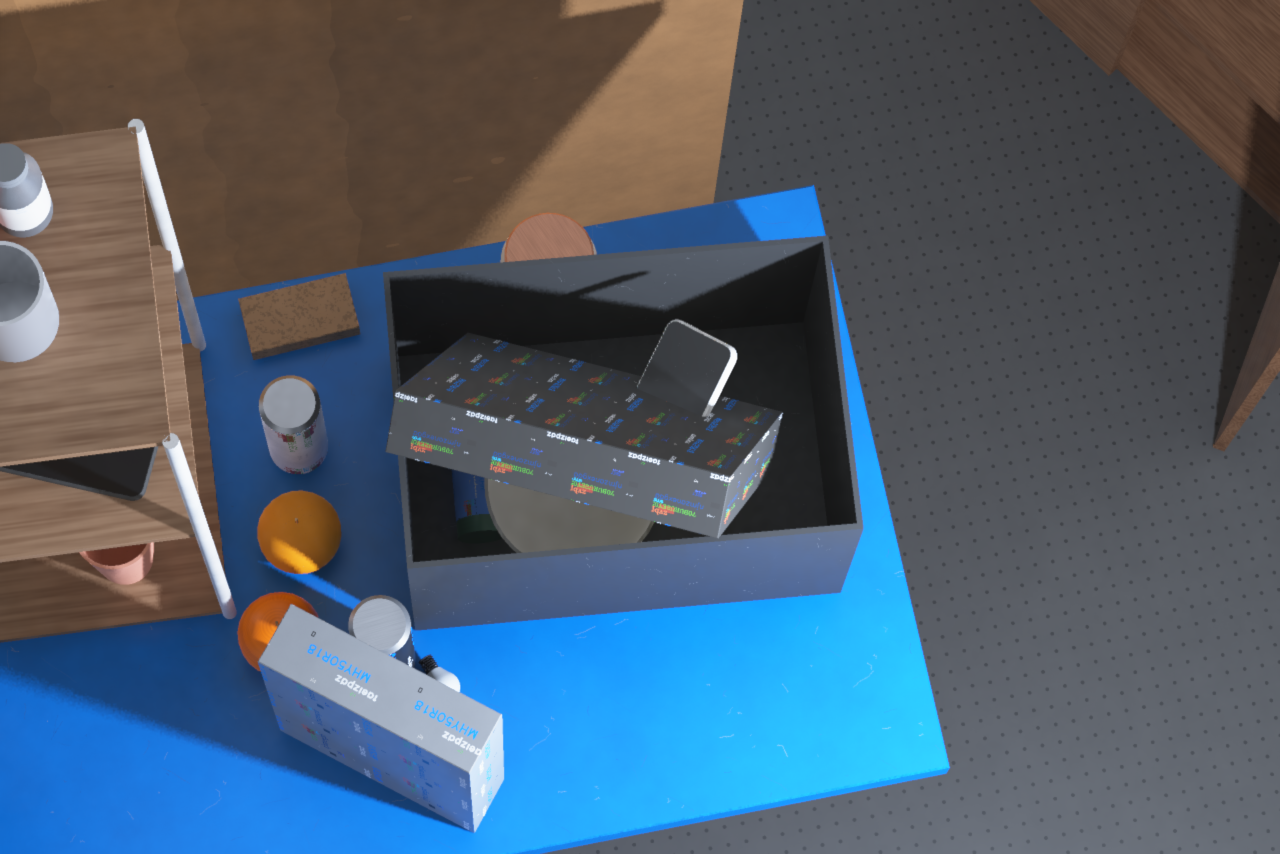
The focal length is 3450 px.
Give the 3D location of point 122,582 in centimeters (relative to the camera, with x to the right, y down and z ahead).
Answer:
(-45.6, 13.7, 303.7)

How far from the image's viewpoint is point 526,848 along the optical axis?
3003 millimetres

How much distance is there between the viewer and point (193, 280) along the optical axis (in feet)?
12.953

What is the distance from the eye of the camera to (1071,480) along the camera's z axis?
398.8 cm

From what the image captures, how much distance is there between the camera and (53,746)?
3015 millimetres

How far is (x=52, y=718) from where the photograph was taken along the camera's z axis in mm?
3023

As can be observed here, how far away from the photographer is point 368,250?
13.029 ft

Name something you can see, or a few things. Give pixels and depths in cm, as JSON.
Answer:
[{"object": "can", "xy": [293, 424], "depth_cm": 296.7}]

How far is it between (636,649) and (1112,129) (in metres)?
1.322

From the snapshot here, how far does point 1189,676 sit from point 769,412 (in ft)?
3.775

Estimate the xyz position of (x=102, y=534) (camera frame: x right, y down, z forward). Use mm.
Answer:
(-435, 87, 2793)

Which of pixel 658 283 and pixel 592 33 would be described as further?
pixel 592 33

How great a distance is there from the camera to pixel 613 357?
10.275ft

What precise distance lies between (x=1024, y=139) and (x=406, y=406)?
1.488 metres

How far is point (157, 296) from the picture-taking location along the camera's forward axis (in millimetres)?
2853

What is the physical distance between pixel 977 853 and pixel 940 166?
82.1 centimetres

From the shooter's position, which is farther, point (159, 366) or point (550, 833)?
point (550, 833)

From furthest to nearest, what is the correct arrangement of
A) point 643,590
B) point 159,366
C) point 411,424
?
point 643,590 → point 411,424 → point 159,366
